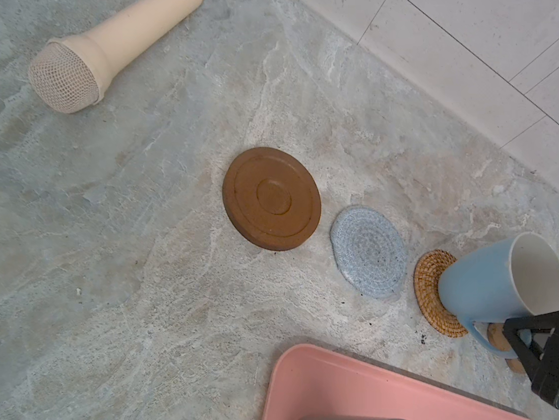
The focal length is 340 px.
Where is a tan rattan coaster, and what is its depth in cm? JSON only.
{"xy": [428, 286], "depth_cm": 41.8}
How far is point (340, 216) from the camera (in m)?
0.39
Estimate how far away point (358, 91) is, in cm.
48.0
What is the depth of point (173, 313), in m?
0.28
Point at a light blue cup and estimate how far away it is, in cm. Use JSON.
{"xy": [492, 281], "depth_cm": 34.1}
